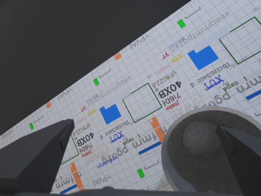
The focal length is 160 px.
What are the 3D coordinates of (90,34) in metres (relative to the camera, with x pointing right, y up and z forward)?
(-0.067, 0.106, 0.274)

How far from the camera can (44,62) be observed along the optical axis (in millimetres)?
301

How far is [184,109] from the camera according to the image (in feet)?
0.705

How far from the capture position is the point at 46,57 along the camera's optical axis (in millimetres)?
301

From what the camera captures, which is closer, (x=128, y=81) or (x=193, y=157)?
(x=193, y=157)

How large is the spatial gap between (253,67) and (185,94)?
0.083 metres

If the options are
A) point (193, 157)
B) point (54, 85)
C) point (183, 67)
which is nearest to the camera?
point (193, 157)

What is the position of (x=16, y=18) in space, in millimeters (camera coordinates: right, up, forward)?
(-234, 163, 336)

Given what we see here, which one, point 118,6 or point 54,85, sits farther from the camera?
point 54,85

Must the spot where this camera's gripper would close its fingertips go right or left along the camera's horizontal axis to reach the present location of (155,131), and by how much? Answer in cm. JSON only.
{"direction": "right", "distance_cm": 2.3}

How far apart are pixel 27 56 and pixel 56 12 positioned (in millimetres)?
102

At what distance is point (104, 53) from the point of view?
0.262 meters

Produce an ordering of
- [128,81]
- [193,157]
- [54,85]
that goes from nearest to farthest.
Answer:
[193,157] → [128,81] → [54,85]

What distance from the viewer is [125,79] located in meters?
0.246

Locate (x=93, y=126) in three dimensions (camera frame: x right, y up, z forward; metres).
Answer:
(-0.059, -0.045, 0.256)

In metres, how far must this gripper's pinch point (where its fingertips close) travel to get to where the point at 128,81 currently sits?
0.133

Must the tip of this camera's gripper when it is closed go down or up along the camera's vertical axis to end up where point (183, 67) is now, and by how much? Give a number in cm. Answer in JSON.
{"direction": "up", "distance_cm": 6.1}

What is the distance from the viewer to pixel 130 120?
0.238m

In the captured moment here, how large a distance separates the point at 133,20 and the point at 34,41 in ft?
0.654

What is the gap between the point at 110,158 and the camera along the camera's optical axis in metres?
0.243

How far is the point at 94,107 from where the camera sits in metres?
0.259

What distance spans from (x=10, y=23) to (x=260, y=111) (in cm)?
46.2

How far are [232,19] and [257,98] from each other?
0.332ft

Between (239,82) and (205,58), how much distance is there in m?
0.050

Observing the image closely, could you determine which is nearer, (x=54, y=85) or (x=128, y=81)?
(x=128, y=81)

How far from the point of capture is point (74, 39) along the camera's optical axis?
28.4cm

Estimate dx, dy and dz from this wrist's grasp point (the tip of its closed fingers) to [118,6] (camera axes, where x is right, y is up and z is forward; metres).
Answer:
(-0.029, 0.167, 0.142)
